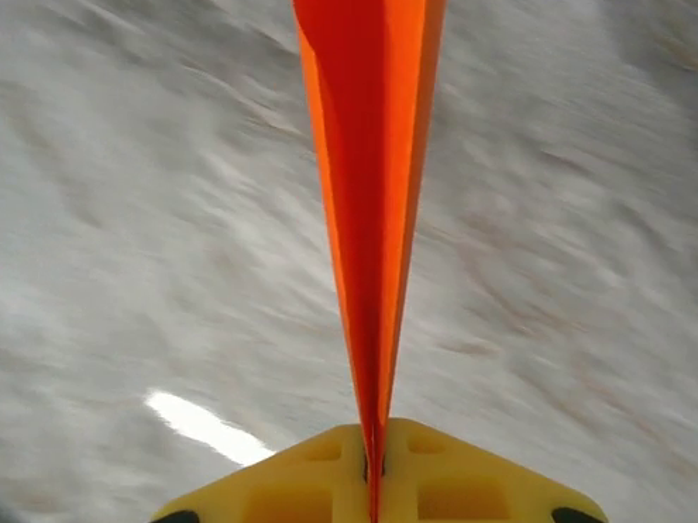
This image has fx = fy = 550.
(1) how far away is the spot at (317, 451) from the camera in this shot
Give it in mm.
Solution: ~81 mm.
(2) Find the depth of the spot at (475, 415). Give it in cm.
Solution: ~26.1 cm.
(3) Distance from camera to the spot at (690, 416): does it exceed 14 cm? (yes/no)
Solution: Yes.
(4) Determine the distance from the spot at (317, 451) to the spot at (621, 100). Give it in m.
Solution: ~0.244 m.
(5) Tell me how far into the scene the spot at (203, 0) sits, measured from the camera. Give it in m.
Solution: ~0.319 m.
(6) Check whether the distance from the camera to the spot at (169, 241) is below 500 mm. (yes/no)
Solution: Yes.
